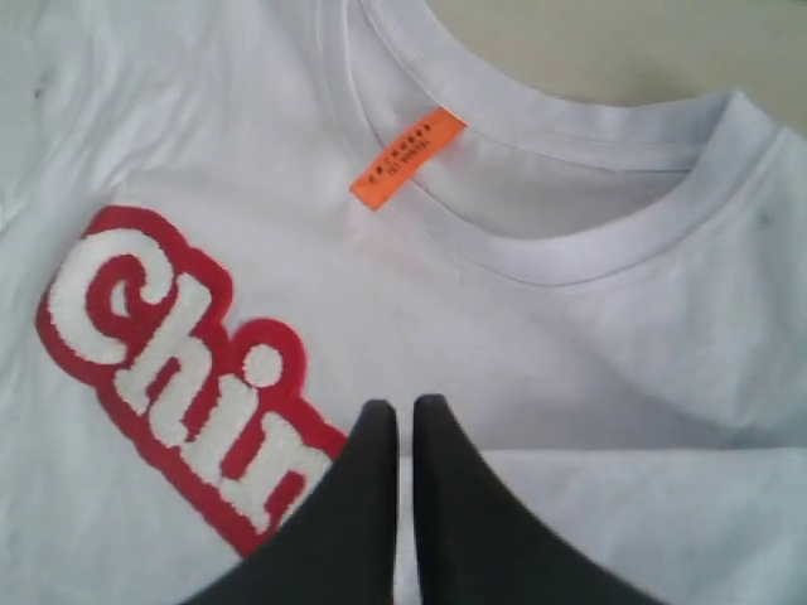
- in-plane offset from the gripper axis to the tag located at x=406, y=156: Right by 2 mm, up by 33 mm
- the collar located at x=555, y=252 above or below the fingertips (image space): Above
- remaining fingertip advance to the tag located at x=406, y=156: 139 mm
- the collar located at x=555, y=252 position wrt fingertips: Right by 52 mm, up by 7 mm, forward by 101 mm
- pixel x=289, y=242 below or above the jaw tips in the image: Above
